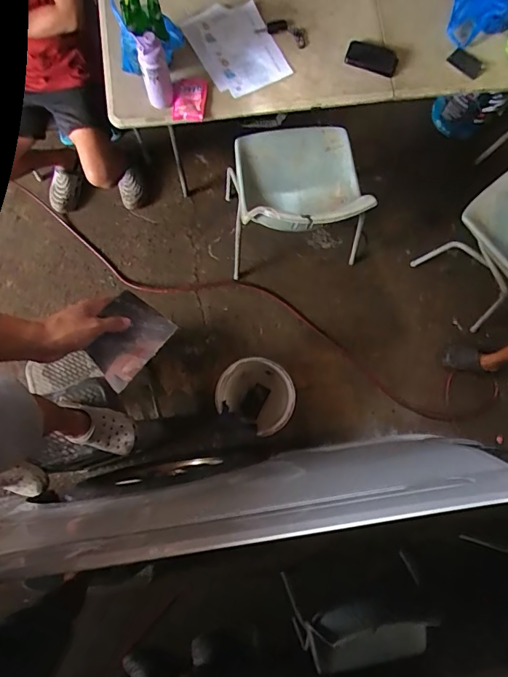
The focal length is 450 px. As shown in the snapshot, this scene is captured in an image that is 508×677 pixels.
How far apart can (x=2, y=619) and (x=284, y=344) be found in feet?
4.792

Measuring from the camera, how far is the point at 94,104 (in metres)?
1.604

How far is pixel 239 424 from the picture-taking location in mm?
1905

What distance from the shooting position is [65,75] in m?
1.592

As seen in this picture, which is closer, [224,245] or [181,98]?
[181,98]

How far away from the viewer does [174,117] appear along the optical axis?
138.2cm

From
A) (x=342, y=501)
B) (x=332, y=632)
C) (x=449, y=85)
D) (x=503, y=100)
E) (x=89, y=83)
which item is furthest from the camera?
(x=503, y=100)

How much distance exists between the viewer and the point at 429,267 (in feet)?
6.947

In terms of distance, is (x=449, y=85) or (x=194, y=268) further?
(x=194, y=268)

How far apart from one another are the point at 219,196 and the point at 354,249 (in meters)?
0.666

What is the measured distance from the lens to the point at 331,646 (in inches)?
37.99

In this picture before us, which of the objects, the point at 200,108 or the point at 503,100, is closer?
the point at 200,108

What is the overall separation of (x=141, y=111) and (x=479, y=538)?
4.892ft

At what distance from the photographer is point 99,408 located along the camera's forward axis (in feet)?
4.488

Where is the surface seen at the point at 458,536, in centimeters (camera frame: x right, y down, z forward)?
(48.5, 46.9, 107.4)

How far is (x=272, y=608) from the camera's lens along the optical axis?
1.037m

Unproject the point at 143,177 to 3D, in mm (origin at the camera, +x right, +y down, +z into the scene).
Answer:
(-512, -745, 2101)

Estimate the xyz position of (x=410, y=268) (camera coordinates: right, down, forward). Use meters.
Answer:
(0.718, -0.323, 2.080)

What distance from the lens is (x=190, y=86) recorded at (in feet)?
4.509

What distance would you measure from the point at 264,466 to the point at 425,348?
41.58 inches

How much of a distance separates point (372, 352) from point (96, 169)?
4.396 ft

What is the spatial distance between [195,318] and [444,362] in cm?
114.1

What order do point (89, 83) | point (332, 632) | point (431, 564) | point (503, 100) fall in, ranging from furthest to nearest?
point (503, 100) → point (89, 83) → point (431, 564) → point (332, 632)
